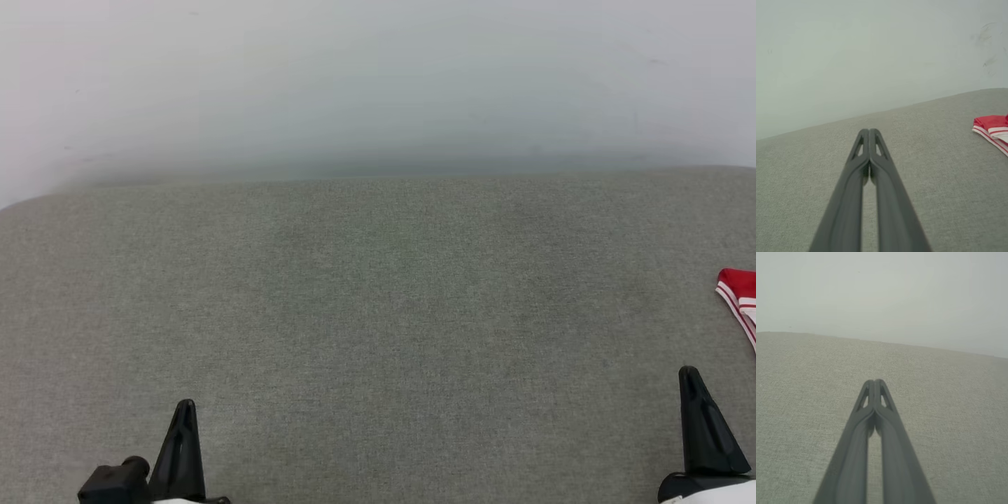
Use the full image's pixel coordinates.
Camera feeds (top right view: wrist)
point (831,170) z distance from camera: 30.0 centimeters
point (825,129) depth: 46.8 centimeters
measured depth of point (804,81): 63.9 centimeters
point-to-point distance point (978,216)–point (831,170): 22.4 centimeters
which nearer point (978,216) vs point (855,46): point (978,216)
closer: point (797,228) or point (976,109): point (797,228)
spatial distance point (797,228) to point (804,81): 55.5 centimeters
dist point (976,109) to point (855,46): 42.8 centimeters
